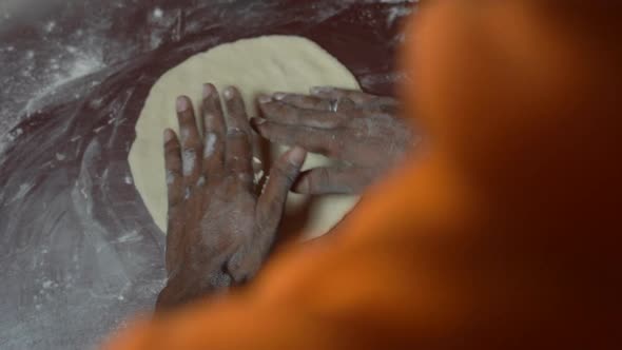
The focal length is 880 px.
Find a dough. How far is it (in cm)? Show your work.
Position in the image: (251, 80)
Opposite edges: (137, 137), (358, 86)
Span in pixels = √((358 − 137)² + (137 − 86)²) = 227 px
True span ≈ 20.0 cm
Depth = focal length × true span / span in pixels = 880 × 20.0 / 227 = 77.5 cm
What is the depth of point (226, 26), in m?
0.816
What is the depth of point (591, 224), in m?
0.594
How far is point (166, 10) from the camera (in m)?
0.825
